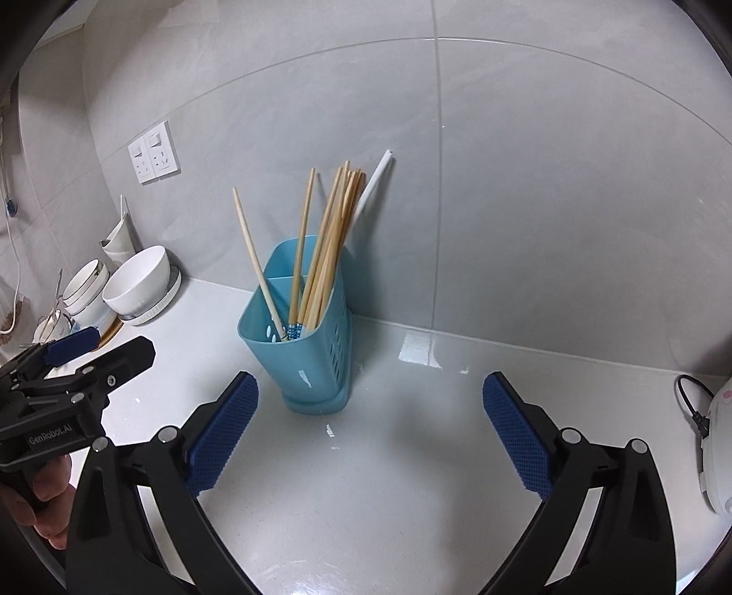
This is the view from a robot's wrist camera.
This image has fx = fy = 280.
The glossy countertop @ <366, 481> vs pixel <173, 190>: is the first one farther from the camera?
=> no
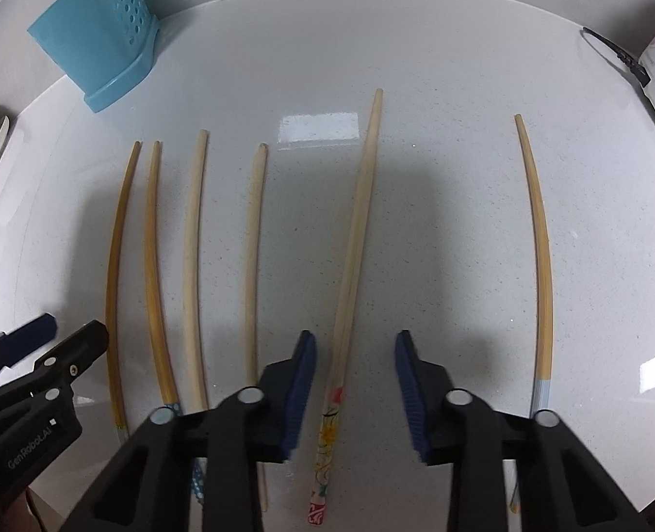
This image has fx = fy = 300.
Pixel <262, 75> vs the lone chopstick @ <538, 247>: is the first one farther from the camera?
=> yes
